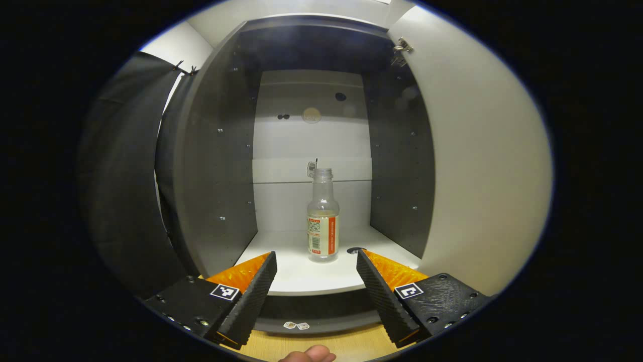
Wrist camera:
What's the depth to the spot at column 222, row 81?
177 millimetres, roughly.
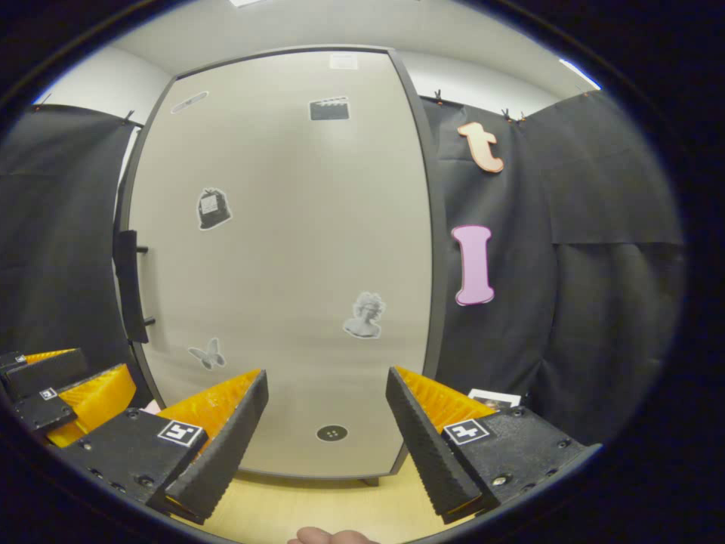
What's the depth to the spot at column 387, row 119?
224 millimetres, roughly.
